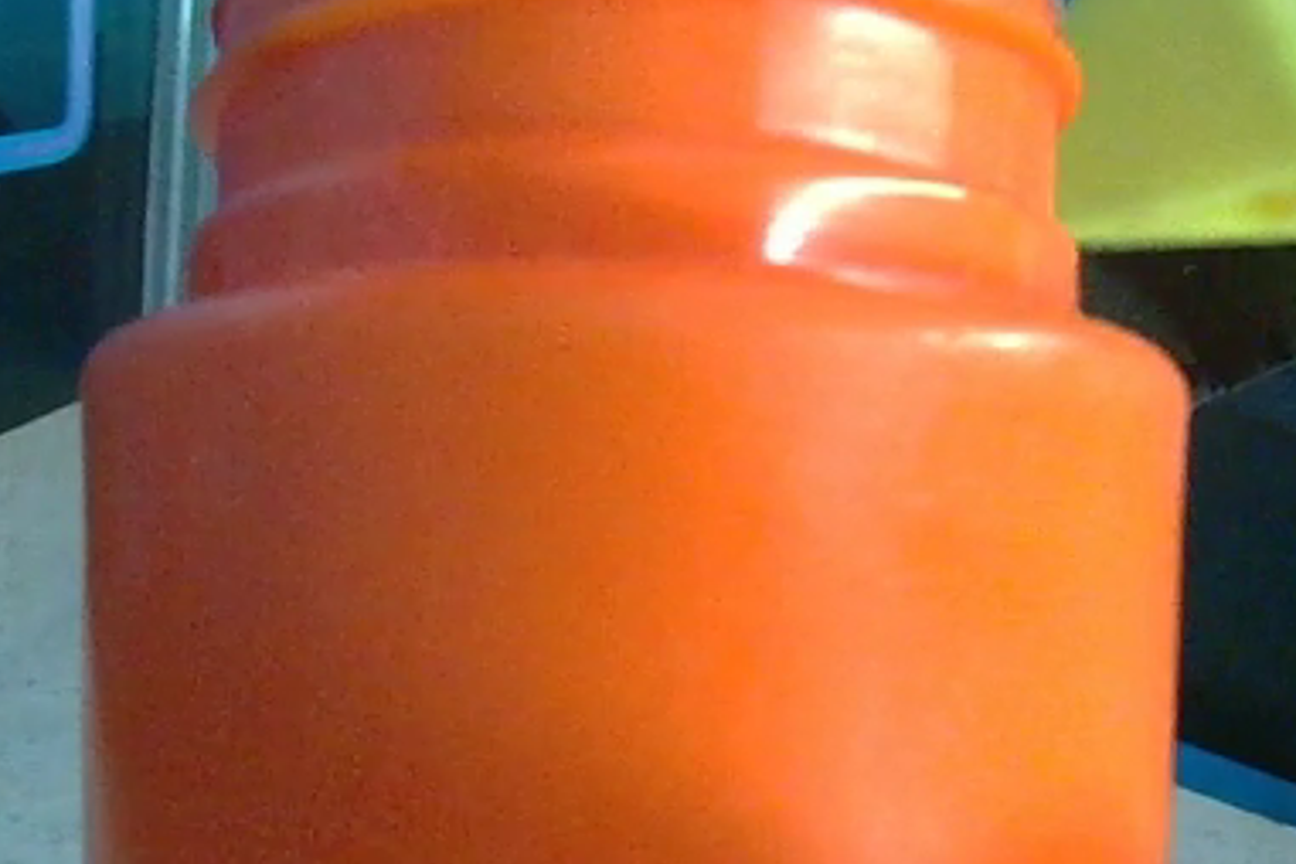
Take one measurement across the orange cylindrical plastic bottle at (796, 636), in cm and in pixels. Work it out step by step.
Real size ≈ 4.9 cm
Edges: (90, 636), (1178, 636)
Apparent size = 1178 − 90 = 1088 px
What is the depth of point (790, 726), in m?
0.049
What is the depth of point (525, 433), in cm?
4.8
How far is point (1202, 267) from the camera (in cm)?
23.2
